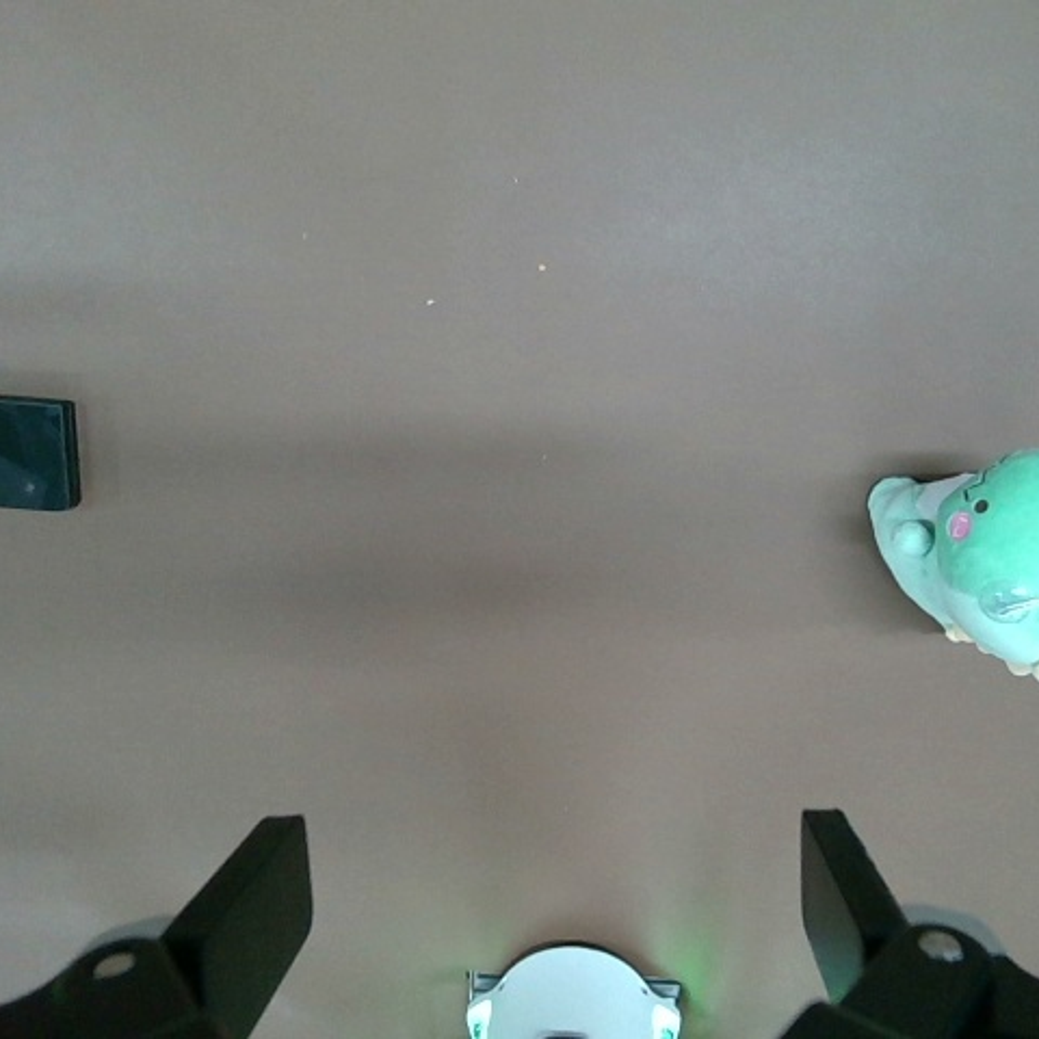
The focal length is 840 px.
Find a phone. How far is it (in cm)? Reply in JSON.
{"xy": [22, 453], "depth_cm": 61.2}
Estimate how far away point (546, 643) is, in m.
0.66
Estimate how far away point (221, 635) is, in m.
0.66
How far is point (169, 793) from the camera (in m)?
0.70
